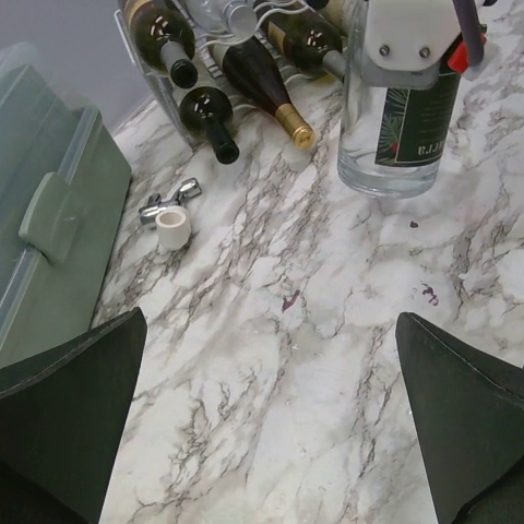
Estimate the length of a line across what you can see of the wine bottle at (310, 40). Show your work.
True size ≈ 6.9 cm
Edges: (293, 62), (327, 22)
Size in pixels = sqrt((327 - 293)^2 + (62 - 22)^2) = 52 px
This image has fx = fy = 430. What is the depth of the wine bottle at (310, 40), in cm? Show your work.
Depth = focal length * true size / size in pixels = 430 * 6.9 / 52 = 57.1 cm
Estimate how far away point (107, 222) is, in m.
0.55
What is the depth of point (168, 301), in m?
0.48
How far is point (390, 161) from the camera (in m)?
0.35
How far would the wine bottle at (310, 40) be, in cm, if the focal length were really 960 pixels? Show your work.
Depth = focal length * true size / size in pixels = 960 * 6.9 / 52 = 127.4 cm
